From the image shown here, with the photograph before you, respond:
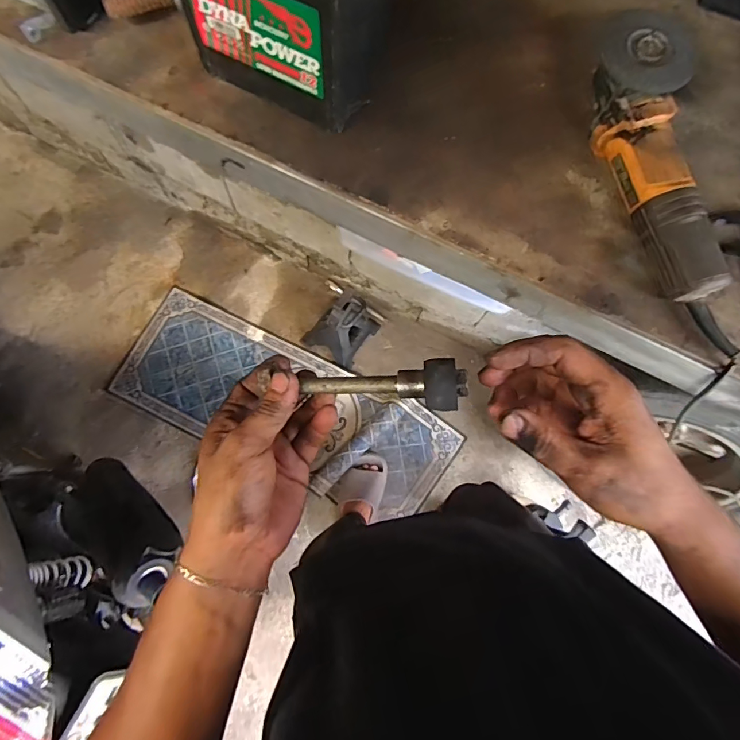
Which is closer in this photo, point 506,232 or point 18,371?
point 506,232

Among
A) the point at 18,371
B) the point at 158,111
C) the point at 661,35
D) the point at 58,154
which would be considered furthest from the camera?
the point at 58,154

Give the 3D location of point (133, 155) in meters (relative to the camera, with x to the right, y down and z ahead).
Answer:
(-0.782, -0.713, 1.396)

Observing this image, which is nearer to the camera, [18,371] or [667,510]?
[667,510]

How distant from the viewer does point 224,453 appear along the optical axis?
0.925 feet

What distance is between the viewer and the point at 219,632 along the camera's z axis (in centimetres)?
28.6

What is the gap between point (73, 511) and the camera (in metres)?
0.950

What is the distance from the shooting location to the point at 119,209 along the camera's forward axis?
158.3 centimetres

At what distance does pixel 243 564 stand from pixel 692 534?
0.869 ft

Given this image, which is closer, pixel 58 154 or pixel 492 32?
pixel 492 32

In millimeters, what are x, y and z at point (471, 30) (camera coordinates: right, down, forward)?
(129, -439, 554)

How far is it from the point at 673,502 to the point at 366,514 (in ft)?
3.569

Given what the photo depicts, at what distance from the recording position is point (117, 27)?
0.522 meters

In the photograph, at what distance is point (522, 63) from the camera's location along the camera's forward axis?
0.553 m

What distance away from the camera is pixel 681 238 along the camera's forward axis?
45.2cm

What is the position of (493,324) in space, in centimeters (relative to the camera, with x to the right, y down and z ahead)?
(33.9, -13.8, 128.7)

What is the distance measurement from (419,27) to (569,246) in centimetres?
34.1

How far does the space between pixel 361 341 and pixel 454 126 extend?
0.971 m

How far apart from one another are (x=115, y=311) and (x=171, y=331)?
0.217 meters

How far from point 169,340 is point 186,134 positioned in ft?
3.413

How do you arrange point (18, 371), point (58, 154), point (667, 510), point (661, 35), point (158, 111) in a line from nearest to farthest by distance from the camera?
1. point (667, 510)
2. point (661, 35)
3. point (158, 111)
4. point (18, 371)
5. point (58, 154)

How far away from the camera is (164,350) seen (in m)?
1.450

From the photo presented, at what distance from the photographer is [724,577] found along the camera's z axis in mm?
289
